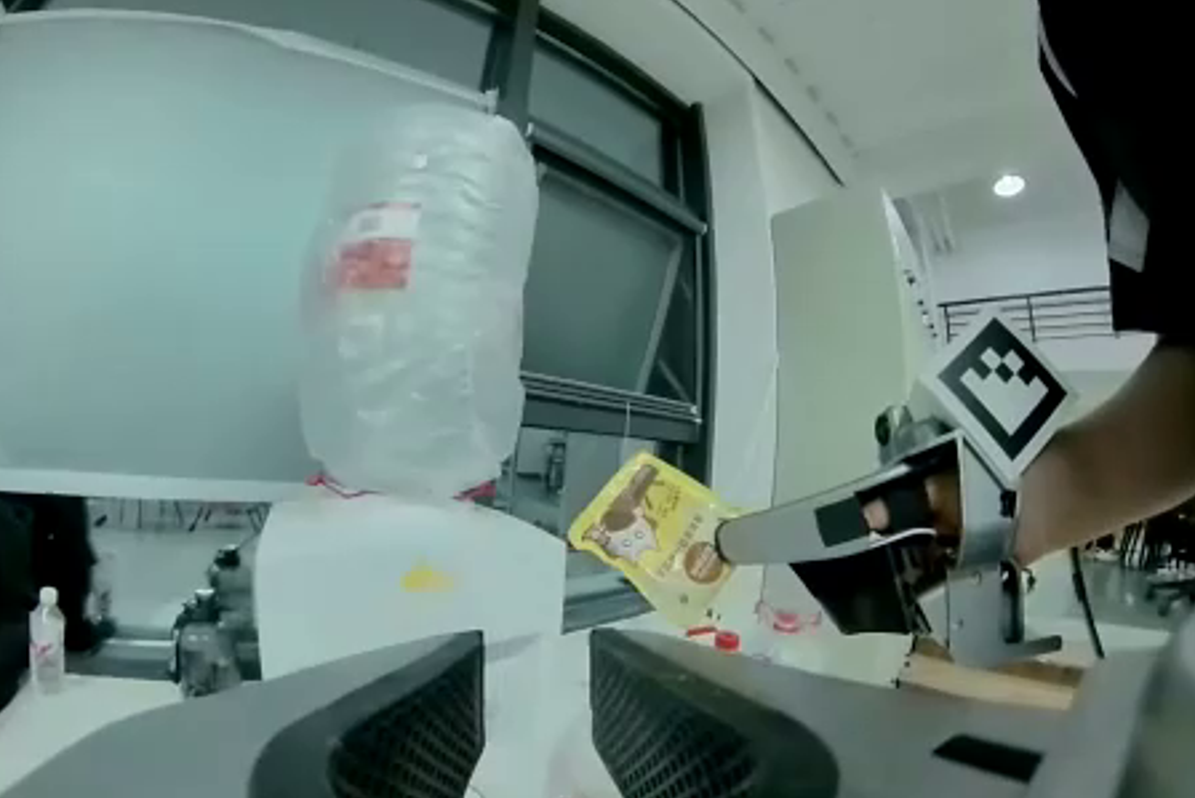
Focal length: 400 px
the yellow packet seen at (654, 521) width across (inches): 3.6
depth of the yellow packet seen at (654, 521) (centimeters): 23.0
